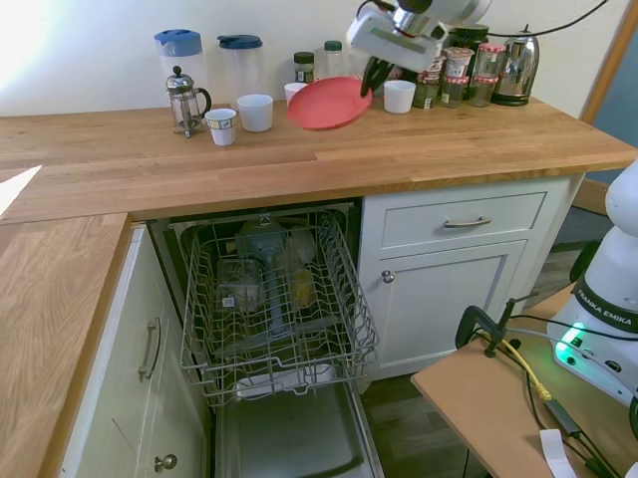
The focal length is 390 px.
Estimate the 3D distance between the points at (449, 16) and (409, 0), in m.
0.08
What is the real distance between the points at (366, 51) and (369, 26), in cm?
5.0
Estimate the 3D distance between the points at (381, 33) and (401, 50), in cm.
6.1
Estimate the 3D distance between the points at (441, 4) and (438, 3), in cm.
0.6
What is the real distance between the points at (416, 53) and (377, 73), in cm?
8.9
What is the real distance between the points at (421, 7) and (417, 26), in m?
0.13
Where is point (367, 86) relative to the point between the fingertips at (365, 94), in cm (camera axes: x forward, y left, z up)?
-2.9, -0.1, 0.7
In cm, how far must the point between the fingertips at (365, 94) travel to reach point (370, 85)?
3.3
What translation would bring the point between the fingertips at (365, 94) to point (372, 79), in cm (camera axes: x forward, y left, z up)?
-4.2, -1.1, 1.8
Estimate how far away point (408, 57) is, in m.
0.83
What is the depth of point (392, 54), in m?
0.82
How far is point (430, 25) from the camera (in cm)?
76.4
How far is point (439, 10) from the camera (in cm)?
64.3
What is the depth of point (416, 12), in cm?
64.8
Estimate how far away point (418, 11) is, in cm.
64.4
